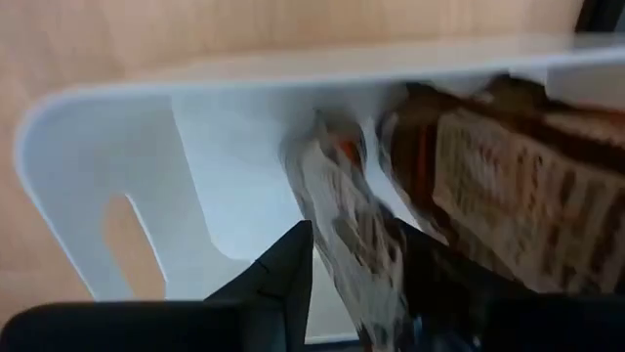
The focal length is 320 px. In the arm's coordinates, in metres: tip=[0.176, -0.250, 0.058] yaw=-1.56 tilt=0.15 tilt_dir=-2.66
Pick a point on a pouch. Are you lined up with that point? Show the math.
Pouch: at (341, 215)
Where the gripper would land: (344, 231)
Gap right in the image ≈ -0.002 m
Gap up in the image ≈ 0.009 m
Image right, in the arm's axes = (cos(yaw), sin(yaw)) = (cos(-1.56), sin(-1.56)) = (0.011, -1.000)
Image up, in the arm's axes = (-sin(yaw), cos(yaw)) = (1.000, 0.011)
Move = gap right · image right + gap up · image up = -0.002 · (0.011, -1.000) + 0.009 · (1.000, 0.011) = (0.009, 0.002) m
Target = tip + move = (0.176, -0.250) + (0.009, 0.002) = (0.185, -0.248) m
Distance to move = √(0.009² + 0.002²) = 0.009 m
Lined up (within 0.02 m)? 0.009 < 0.02, so yes
